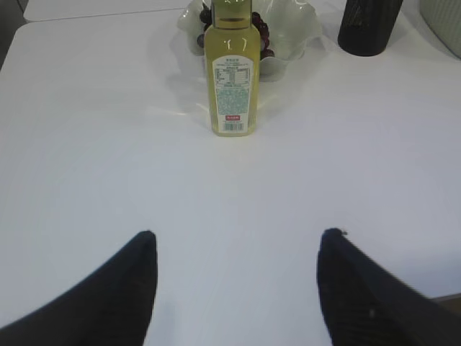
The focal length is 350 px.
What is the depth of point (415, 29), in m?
0.617
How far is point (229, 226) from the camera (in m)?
0.382
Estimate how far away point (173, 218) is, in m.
0.389
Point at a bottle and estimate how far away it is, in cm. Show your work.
Position in the image: (231, 72)
Edges: (206, 68), (259, 68)
Span in pixels = 259 - 206 = 53 px
Physical span ≈ 5.8 cm
Distance from the camera = focal length × physical span / span in pixels = 350 × 5.8 / 53 = 38.3 cm
